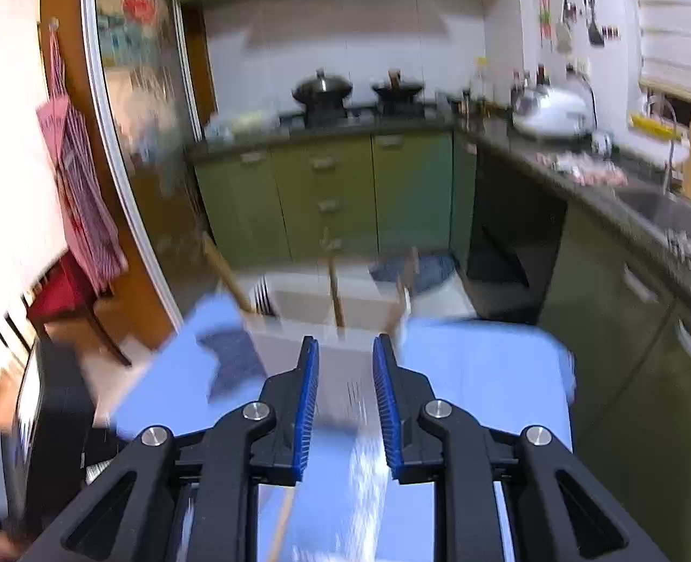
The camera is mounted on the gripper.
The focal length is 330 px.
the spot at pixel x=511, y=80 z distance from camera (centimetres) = 144.8
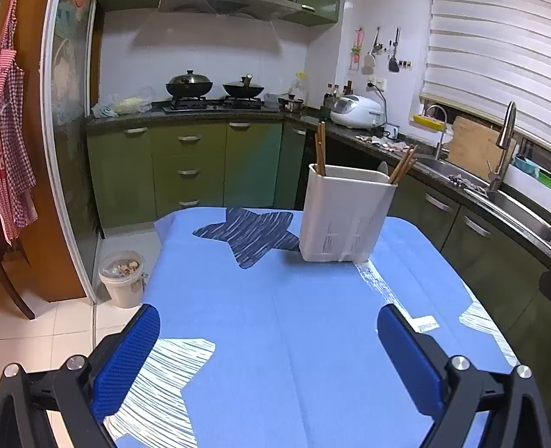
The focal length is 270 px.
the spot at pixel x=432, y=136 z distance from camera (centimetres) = 131.8
